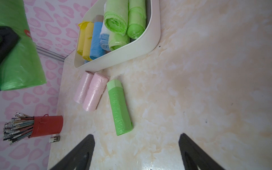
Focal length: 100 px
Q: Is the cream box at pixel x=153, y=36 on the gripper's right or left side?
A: Right.
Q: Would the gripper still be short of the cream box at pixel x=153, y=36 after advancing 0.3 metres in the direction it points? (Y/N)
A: N.
